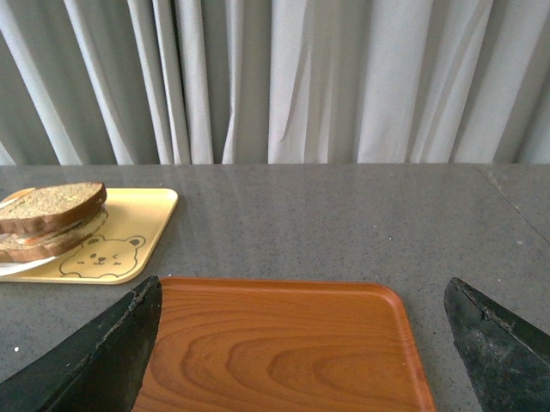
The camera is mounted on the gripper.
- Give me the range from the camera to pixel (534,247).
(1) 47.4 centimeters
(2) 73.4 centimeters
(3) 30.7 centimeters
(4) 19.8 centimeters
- 1
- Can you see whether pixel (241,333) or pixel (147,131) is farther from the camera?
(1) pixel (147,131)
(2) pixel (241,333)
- 1
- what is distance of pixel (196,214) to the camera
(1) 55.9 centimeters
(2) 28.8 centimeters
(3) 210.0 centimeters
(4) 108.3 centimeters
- 1
